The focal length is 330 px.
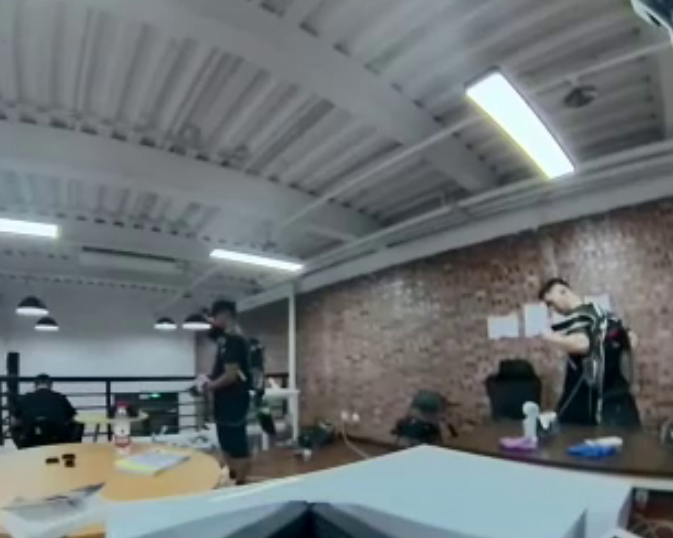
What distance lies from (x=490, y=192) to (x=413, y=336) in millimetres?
1694

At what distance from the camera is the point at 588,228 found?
2.647 m

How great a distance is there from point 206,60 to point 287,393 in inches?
143.69

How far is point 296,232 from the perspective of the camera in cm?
425.5

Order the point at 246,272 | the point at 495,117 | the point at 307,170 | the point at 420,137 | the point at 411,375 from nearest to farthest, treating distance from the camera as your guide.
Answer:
the point at 495,117 < the point at 420,137 < the point at 307,170 < the point at 411,375 < the point at 246,272

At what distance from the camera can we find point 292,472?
8.920 ft

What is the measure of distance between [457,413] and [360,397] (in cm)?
130.4

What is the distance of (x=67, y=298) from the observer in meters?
3.955

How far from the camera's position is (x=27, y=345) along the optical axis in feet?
11.528

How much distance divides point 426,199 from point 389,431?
2660 millimetres

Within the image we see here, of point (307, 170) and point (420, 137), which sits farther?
point (307, 170)

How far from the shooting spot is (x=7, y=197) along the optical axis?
253.6 cm

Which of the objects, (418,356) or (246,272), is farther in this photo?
(246,272)

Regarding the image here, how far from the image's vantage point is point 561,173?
204.6cm

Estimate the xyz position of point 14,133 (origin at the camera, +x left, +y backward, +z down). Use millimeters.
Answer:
(2227, -1764, -1111)

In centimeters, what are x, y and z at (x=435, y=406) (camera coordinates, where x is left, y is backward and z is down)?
(-103.2, -313.6, 135.6)

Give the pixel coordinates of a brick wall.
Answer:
(652,265)

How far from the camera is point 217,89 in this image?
6.754 feet
